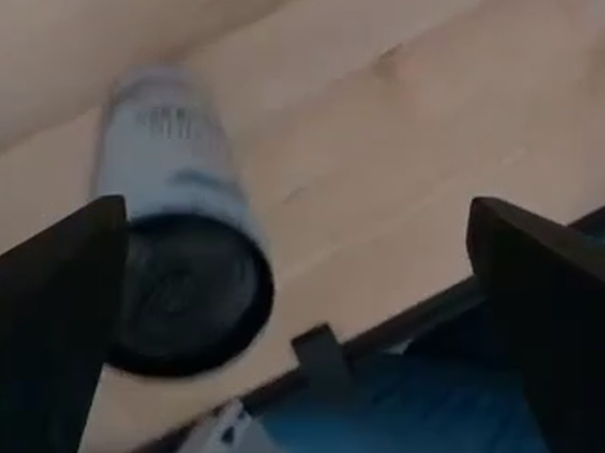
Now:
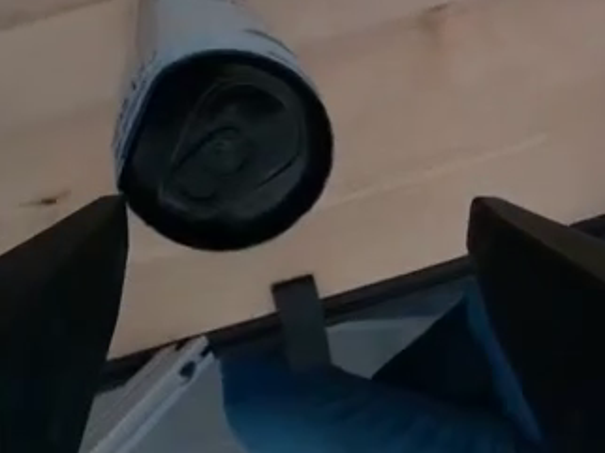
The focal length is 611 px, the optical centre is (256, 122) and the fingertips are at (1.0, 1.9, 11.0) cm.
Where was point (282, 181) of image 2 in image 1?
[232, 306]
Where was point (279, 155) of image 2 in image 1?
[223, 285]
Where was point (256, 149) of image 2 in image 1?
[200, 286]
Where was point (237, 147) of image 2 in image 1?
[183, 290]
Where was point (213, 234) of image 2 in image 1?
[179, 367]
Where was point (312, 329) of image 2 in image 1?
[338, 376]
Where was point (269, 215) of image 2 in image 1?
[228, 334]
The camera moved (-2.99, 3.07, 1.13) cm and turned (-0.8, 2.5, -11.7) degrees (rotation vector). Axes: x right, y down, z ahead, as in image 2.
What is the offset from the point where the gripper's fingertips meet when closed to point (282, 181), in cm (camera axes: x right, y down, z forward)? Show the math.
Same point in image 1: (232, 306)
Lens distortion: small
Without the rotation = (232, 306) rotated by (0.8, -2.5, 11.7) degrees = (170, 286)
Parallax in x = 170 - 282 = -112 px
Pixels from centre = 170 - 256 = -86 px
Depth = (focal length × move right - pixels from centre × move ahead) / parallax = (611 × (-2.99) - (-86) × 1.13) / (-112) = (-1826.89 - (-97.18)) / (-112) = -1729.71 / (-112) = 15.4 cm
Right of the camera = (x - centre x) × depth / focal length = (282 - 256) × 15.4 / 611 = 0.7 cm
Down from the camera = (y - centre y) × depth / focal length = (181 - 122) × 15.4 / 611 = 1.5 cm
From the fingertips = (right, down, depth) - fingertips = (0.7, 1.5, 15.4) - (1.0, 1.9, 11.0) = (-0.3, -0.4, 4.4) cm
Would the fingertips close on that exact spot? no
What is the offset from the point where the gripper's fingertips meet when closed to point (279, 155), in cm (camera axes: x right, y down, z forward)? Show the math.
Same point in image 1: (223, 285)
Lens distortion: small
Without the rotation = (223, 285) rotated by (0.8, -2.5, 11.7) degrees = (165, 264)
Parallax in x = 165 - 279 = -114 px
Pixels from centre = 165 - 256 = -91 px
Depth = (focal length × move right - pixels from centre × move ahead) / parallax = (611 × (-2.99) - (-91) × 1.13) / (-114) = (-1826.89 - (-102.83)) / (-114) = -1724.06 / (-114) = 15.1 cm
Right of the camera = (x - centre x) × depth / focal length = (279 - 256) × 15.1 / 611 = 0.6 cm
Down from the camera = (y - centre y) × depth / focal length = (155 - 122) × 15.1 / 611 = 0.8 cm
From the fingertips = (right, down, depth) - fingertips = (0.6, 0.8, 15.1) - (1.0, 1.9, 11.0) = (-0.4, -1.1, 4.1) cm
Would the fingertips close on that exact spot? no
